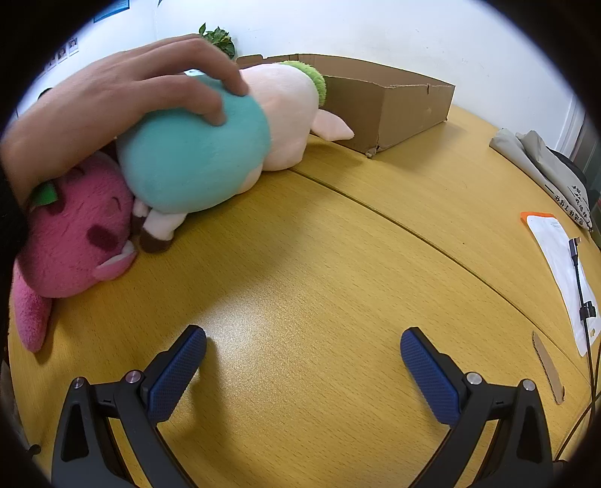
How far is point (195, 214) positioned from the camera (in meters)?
0.177

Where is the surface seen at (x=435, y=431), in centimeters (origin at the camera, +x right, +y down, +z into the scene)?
(7.0, 9.1, 8.2)

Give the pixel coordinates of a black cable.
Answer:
(574, 249)

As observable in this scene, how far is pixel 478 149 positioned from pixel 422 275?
1.138ft

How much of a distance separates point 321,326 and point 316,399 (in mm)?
40

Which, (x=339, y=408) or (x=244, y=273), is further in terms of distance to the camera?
(x=244, y=273)

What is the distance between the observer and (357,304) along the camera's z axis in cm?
13.0

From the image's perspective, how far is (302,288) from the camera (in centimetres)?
13.6

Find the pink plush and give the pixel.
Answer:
(75, 232)

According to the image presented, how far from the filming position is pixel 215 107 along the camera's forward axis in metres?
0.098

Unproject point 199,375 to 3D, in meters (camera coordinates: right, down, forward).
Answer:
(-0.054, 0.062, 0.104)

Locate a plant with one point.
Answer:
[217,38]

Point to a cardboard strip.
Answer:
[546,367]

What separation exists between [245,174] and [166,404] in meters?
0.135

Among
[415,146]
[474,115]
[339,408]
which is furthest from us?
[474,115]

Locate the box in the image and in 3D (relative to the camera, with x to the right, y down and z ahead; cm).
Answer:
[390,101], at (8.4, -15.0, 17.1)

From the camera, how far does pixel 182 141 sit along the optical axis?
104 mm

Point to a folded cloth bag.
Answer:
(541, 165)

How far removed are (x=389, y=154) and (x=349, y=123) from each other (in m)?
0.065

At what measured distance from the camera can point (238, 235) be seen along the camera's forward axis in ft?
0.530

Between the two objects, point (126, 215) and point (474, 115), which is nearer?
point (126, 215)

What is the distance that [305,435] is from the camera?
0.288ft

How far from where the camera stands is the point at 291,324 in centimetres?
12.3
